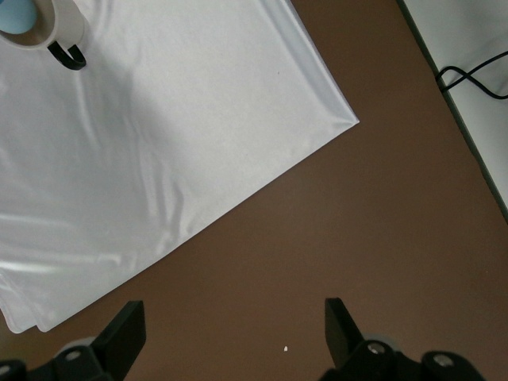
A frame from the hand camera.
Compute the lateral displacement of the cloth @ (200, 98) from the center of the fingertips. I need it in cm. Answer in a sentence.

The lateral shift required before the jaws line up with the cloth @ (200, 98) is 7.9 cm left.

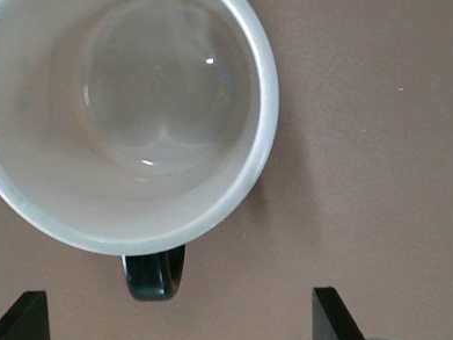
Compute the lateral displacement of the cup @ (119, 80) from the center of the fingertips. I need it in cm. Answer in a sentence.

The lateral shift required before the jaws line up with the cup @ (119, 80) is 3.3 cm left.

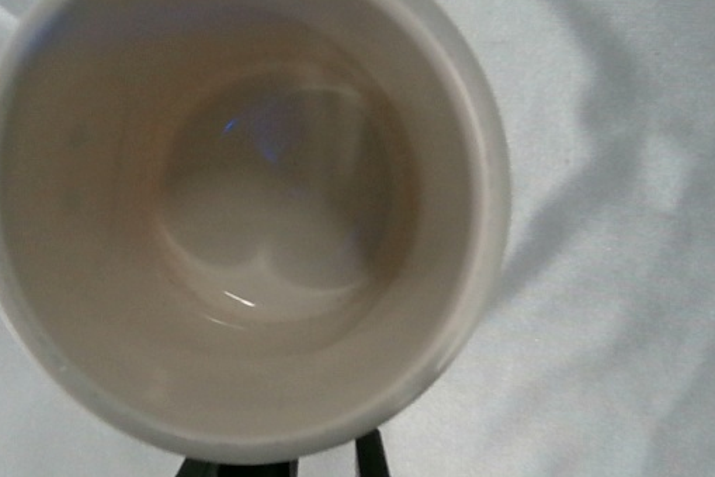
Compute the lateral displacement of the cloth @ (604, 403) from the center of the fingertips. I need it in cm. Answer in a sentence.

The lateral shift required before the jaws line up with the cloth @ (604, 403) is 10.9 cm right.

